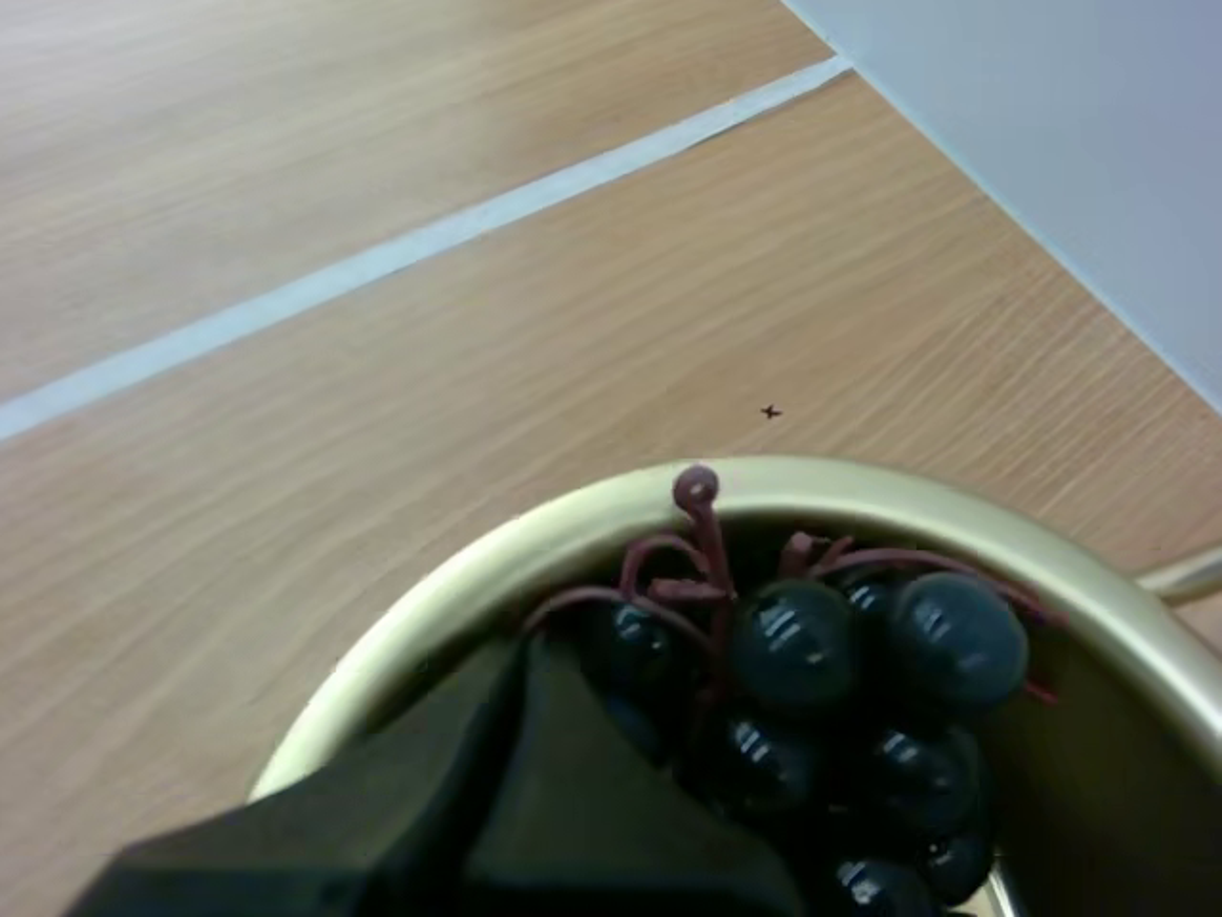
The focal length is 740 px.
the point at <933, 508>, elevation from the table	7.2 cm
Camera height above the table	18.2 cm
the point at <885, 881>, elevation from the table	7.1 cm
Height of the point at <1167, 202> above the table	3.6 cm
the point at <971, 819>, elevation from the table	7.2 cm
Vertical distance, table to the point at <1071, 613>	7.5 cm
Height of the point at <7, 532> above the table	0.0 cm
